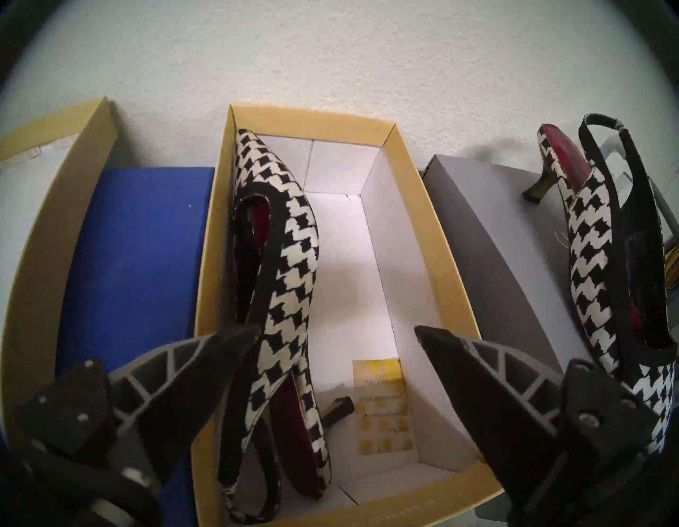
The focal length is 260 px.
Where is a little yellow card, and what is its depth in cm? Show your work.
Location: (381, 406)
Opposite edges: (380, 360), (386, 453)
Span in the image = sqrt((386 - 380)^2 + (453 - 360)^2) = 93 px
Actual span ≈ 7.1 cm
Depth = focal length * actual span / span in the image = 260 * 7.1 / 93 = 19.8 cm
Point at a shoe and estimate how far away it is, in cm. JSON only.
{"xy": [291, 264], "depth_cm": 15.0}
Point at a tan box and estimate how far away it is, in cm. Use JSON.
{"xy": [432, 235], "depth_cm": 17.5}
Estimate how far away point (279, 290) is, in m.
0.141
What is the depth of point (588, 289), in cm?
12.4
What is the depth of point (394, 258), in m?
0.226
